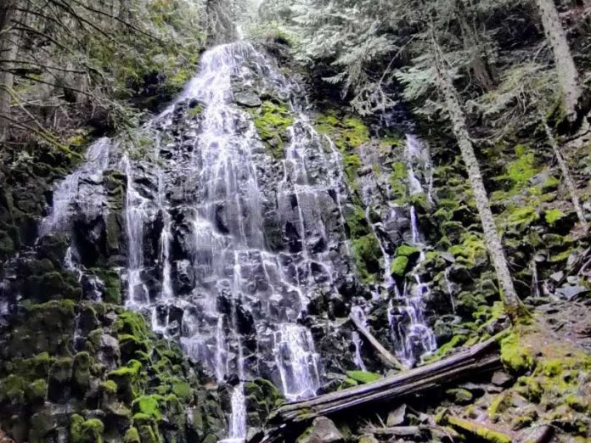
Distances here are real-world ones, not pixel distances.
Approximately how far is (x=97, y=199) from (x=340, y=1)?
1150cm

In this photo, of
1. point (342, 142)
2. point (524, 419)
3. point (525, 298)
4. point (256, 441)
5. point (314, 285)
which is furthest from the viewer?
point (342, 142)

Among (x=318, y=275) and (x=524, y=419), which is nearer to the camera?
(x=524, y=419)

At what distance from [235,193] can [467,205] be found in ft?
21.6

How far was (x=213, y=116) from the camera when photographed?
52.3 feet

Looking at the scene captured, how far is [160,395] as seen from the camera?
8342mm

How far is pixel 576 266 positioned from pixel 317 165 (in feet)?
25.5

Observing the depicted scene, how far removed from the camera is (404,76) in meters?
14.3

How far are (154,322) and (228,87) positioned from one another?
34.9 ft

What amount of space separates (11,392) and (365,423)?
18.4 feet

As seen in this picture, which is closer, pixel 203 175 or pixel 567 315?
pixel 567 315

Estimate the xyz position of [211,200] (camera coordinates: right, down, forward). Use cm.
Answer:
(-257, -63, 1323)

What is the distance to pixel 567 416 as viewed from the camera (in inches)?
210

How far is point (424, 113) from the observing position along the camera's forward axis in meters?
15.5

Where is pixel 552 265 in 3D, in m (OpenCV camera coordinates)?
(5.03, 0.85, 9.33)

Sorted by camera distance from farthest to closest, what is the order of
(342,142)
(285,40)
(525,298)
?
(285,40) → (342,142) → (525,298)

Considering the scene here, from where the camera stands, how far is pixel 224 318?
10.7 m

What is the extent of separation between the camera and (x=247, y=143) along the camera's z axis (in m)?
14.9

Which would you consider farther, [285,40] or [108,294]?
[285,40]

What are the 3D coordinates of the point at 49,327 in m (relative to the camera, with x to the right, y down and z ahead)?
(-4.54, 1.95, 7.91)

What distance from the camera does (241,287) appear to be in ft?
38.2

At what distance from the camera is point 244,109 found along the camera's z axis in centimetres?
1650

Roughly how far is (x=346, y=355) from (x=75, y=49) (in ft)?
28.3
